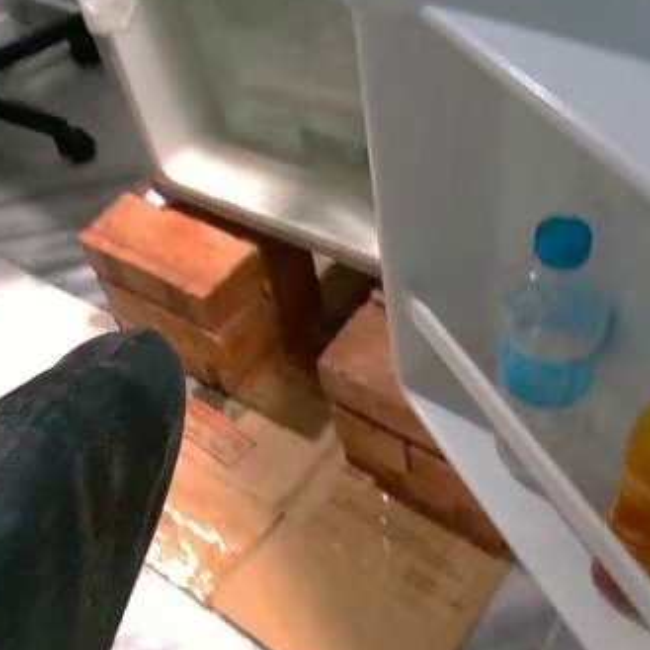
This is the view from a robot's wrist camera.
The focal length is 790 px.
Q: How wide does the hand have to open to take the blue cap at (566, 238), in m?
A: That'd be about 0.027 m.
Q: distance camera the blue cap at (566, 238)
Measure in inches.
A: 15.1 in, roughly.
